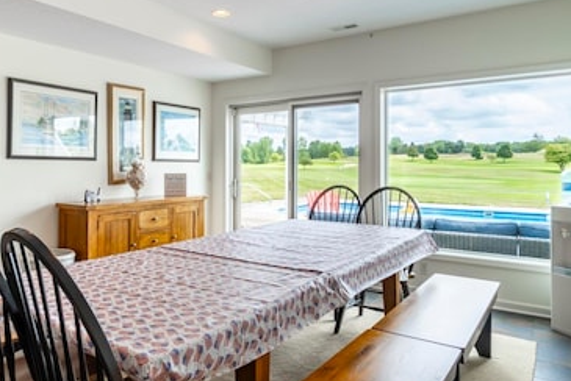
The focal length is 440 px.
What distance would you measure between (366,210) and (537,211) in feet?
4.64

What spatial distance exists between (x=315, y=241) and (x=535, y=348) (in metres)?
1.67

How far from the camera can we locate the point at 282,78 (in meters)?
5.01

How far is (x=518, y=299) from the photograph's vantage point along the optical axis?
398 centimetres

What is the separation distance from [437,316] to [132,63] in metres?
3.54

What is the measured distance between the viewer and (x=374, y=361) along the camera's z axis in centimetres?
182

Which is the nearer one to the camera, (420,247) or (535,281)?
(420,247)

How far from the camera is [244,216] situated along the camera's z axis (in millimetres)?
5478

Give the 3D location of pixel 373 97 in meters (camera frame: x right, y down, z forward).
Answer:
(0.85, -0.94, 4.50)

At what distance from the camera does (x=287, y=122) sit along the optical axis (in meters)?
5.18

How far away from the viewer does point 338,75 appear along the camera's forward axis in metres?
4.68

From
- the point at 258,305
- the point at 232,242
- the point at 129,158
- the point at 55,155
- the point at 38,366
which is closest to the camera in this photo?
the point at 38,366

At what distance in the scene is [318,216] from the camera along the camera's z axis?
4.66 m

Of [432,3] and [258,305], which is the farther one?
[432,3]

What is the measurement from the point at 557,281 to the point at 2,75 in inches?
176

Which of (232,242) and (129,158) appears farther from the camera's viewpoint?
(129,158)

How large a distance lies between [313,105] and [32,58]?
112 inches

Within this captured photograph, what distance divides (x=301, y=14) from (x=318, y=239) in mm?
2114

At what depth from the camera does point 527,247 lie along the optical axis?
4.05 m

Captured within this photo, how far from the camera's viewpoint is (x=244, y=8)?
3644 millimetres

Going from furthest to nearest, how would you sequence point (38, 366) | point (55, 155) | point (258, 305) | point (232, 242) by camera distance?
point (55, 155), point (232, 242), point (258, 305), point (38, 366)

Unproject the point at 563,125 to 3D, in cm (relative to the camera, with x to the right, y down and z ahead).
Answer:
(225, -55, 391)

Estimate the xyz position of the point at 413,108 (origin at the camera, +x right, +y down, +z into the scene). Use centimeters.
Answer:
(123, -82, 450)
